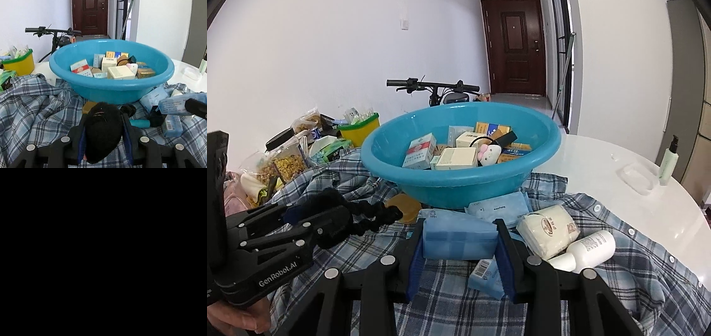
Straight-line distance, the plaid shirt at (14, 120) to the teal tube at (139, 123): 27.2cm.
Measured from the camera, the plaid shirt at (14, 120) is 19.6cm away.
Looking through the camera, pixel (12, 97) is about 23.8cm away.
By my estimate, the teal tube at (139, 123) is 22.7cm from the camera.
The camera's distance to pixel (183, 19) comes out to 132.5cm.
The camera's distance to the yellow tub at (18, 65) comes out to 35.6cm.
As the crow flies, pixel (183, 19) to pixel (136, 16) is 79.2cm.
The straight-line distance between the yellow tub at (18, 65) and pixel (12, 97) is 17.8cm.
